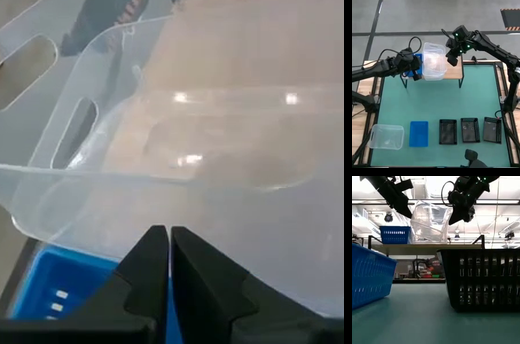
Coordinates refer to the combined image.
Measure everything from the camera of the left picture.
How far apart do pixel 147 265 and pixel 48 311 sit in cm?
14.9

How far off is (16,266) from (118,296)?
1666mm

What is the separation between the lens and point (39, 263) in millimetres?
196

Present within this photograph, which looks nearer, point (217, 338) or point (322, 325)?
point (322, 325)

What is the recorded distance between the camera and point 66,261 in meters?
0.199

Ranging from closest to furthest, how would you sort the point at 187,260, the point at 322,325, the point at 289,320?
the point at 322,325
the point at 289,320
the point at 187,260

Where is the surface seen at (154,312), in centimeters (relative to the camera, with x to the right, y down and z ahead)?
(-0.3, 2.3, 5.9)

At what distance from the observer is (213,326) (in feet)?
0.217

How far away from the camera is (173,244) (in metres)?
0.096

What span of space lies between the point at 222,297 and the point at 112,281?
0.020m

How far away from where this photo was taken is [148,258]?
80 mm

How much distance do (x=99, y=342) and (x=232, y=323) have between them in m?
0.030

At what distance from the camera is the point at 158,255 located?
0.083 meters

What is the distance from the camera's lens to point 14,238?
5.311 ft

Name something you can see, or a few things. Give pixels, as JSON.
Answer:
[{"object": "clear wall", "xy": [225, 163]}]

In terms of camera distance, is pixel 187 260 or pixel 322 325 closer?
pixel 322 325

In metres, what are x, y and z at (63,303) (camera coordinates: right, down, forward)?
(-0.062, 0.075, 0.205)

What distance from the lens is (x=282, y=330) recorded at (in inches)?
1.74
